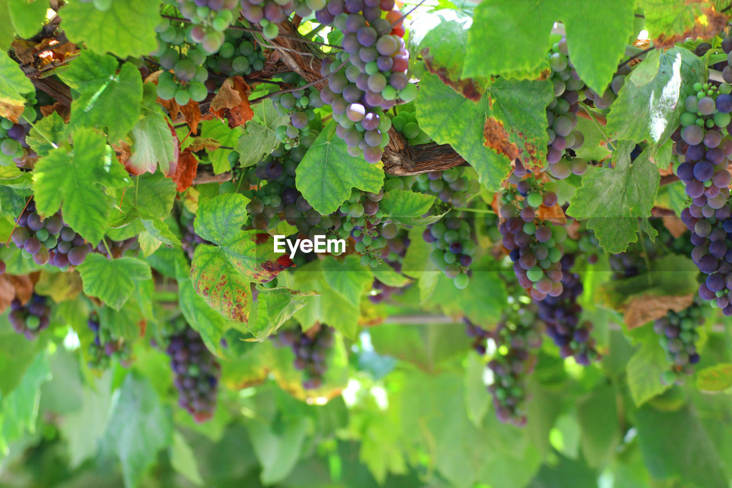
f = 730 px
Where along the depth axis is the grape leaf seen at (x=489, y=125), counting from the camera?
(A) 0.91 m
(B) 0.21 m
(C) 0.35 m
(D) 0.56 m
D
Where along the depth axis is the dark purple grape cluster seen at (x=563, y=114), counting from the camera?
(A) 0.16 m
(B) 0.09 m
(C) 0.30 m
(D) 0.57 m
D
Where along the depth axis is the leaf with brown spot seen at (x=230, y=256), counting from the camera?
(A) 0.63 m
(B) 0.93 m
A
Where along the depth axis is pixel (x=180, y=27), counting from the camera?
(A) 0.33 m
(B) 0.57 m
(C) 0.97 m
B
Where along the depth axis is the green grape cluster seen at (x=180, y=64), counting from the camera?
(A) 0.13 m
(B) 0.07 m
(C) 0.55 m
(D) 0.27 m
C
